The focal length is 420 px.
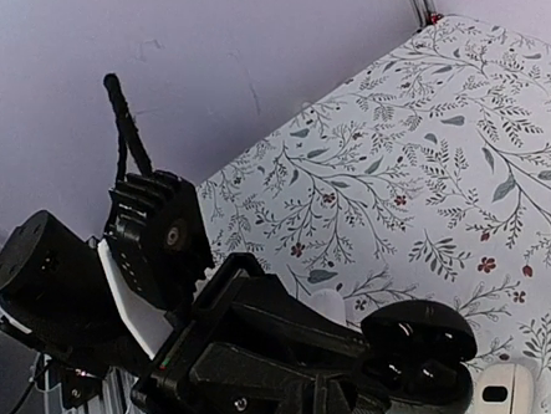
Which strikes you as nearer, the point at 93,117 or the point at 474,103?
the point at 474,103

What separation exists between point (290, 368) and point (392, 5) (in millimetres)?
704

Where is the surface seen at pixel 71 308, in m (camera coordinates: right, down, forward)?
(-0.116, 0.059, 0.219)

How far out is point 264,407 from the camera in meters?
0.180

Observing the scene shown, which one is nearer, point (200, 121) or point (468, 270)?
point (468, 270)

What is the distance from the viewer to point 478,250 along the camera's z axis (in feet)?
1.199

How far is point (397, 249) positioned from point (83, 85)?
1.616 ft

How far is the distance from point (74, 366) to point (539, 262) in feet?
1.287

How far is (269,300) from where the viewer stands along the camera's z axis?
7.74 inches

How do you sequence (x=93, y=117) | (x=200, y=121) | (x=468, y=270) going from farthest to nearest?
1. (x=200, y=121)
2. (x=93, y=117)
3. (x=468, y=270)

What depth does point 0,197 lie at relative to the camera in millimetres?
606

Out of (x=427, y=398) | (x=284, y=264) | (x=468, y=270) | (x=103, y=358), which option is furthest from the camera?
(x=284, y=264)

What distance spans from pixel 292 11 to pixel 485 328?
544 mm

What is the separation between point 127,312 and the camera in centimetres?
17.6

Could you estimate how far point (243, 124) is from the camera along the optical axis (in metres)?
0.713

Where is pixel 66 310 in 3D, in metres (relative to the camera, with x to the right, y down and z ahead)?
(-0.119, 0.059, 0.217)

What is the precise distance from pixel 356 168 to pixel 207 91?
0.942 feet

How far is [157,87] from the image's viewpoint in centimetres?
62.0

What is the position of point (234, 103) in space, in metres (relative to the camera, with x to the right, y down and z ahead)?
(-0.069, -0.170, 0.686)

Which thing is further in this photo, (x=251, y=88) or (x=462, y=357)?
(x=251, y=88)

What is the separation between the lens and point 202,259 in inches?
7.00

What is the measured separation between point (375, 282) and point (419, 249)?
2.18 inches

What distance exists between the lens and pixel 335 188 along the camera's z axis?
1.673 feet
